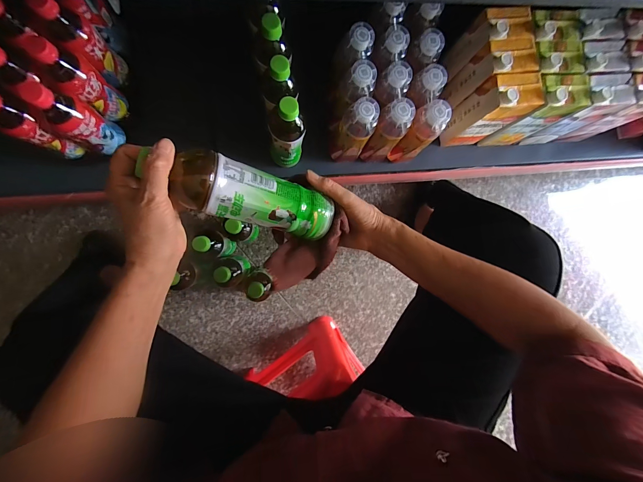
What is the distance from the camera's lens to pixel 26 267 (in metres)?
0.765

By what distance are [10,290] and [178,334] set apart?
0.444 m

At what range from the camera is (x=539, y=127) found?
2.135 ft

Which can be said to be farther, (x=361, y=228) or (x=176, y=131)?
(x=176, y=131)

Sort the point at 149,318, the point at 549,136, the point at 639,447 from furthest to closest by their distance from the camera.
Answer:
the point at 549,136 > the point at 149,318 > the point at 639,447

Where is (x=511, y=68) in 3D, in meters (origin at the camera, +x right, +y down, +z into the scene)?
(0.360, -0.328, 0.536)

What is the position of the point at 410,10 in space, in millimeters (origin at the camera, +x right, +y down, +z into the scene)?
(173, -446, 544)

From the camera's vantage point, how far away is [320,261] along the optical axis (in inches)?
14.60

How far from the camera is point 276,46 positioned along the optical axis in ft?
1.630

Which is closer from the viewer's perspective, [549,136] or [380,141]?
[380,141]

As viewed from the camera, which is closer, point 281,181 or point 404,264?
point 281,181

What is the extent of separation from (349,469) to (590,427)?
0.605 feet

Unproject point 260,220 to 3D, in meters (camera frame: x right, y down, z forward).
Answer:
(-0.070, -0.023, 0.323)

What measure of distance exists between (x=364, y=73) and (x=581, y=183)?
3.141 ft

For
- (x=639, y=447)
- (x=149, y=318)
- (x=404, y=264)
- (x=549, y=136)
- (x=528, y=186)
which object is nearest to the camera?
(x=639, y=447)

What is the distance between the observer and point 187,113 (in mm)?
616

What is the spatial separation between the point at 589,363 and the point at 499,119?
526mm

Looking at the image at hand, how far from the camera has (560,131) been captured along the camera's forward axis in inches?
27.04

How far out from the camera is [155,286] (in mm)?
281

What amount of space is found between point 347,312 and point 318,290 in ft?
0.355

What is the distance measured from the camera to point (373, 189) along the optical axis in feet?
2.756

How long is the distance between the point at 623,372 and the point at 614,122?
737 millimetres

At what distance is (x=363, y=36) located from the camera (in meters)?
0.507
